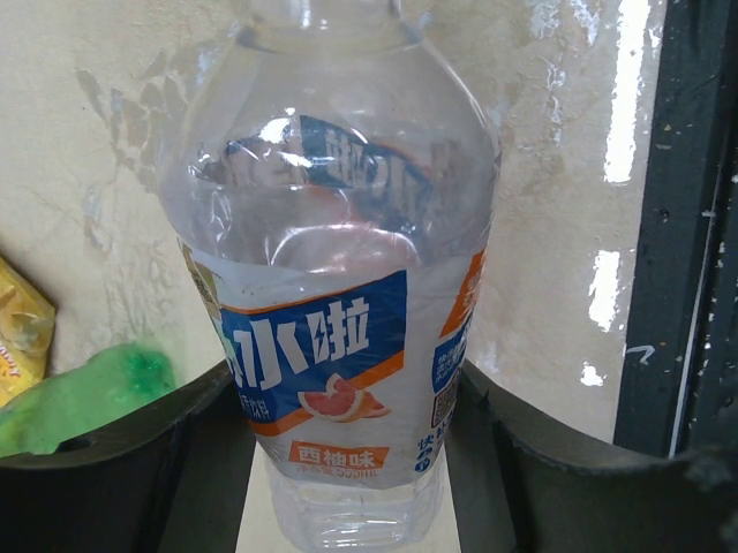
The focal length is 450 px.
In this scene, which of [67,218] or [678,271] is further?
[67,218]

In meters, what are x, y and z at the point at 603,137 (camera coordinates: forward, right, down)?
(0.216, 0.110, -0.069)

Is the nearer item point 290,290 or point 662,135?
point 290,290

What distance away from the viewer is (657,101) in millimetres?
207

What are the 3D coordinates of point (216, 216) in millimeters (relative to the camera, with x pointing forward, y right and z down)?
(85, -30, -12)

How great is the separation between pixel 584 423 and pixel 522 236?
0.368 ft

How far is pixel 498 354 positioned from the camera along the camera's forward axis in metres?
0.256

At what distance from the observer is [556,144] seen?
0.223 m

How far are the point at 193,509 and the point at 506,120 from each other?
214 mm

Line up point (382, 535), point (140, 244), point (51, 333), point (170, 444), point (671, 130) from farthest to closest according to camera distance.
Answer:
1. point (51, 333)
2. point (140, 244)
3. point (671, 130)
4. point (382, 535)
5. point (170, 444)

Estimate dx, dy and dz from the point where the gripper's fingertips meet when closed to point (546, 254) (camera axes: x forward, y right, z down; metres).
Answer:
(0.088, 0.097, -0.038)

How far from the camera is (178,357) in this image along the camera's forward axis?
324 mm

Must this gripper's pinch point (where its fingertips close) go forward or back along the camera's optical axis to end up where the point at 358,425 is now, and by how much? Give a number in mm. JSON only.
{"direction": "back", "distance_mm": 47}

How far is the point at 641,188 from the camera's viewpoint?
0.217 m

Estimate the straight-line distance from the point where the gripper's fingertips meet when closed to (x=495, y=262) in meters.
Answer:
0.126

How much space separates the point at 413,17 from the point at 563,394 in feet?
0.714

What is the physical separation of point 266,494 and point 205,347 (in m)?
0.120

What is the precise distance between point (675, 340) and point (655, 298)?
0.96 inches

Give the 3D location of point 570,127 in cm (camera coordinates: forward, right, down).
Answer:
(21.9, 9.5, -7.5)

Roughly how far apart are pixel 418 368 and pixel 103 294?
12.55 inches

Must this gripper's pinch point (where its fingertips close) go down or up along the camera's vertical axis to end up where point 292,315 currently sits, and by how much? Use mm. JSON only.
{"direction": "up", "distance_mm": 18}

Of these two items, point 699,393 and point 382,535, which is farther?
point 699,393

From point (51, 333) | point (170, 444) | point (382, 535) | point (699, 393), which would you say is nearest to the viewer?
point (170, 444)

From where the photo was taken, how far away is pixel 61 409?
0.808 ft

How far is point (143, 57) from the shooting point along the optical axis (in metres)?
0.275

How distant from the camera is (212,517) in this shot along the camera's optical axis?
95 mm

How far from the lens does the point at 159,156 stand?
288 mm
